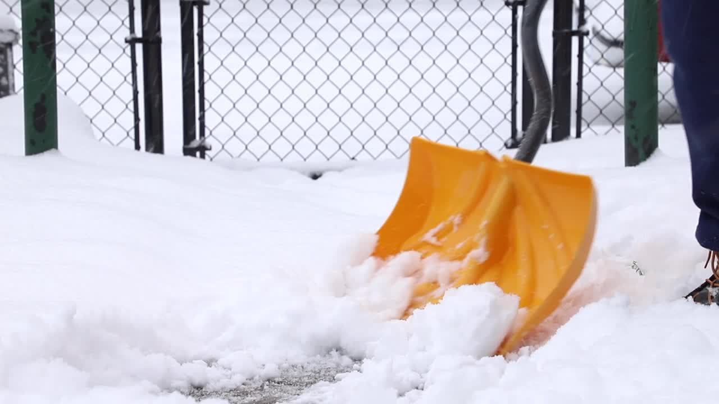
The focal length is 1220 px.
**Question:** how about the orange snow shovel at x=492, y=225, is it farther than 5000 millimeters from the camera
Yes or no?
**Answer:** no

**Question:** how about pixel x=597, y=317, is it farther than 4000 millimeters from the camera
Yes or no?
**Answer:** no

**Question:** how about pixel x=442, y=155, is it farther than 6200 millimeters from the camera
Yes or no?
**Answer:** no

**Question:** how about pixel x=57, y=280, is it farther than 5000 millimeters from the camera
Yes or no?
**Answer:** no

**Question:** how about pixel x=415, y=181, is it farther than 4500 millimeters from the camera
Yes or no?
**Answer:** no

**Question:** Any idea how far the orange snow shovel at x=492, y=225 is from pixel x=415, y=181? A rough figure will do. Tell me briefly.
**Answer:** Between the orange snow shovel at x=492, y=225 and pixel x=415, y=181, the distance is 30 centimeters.

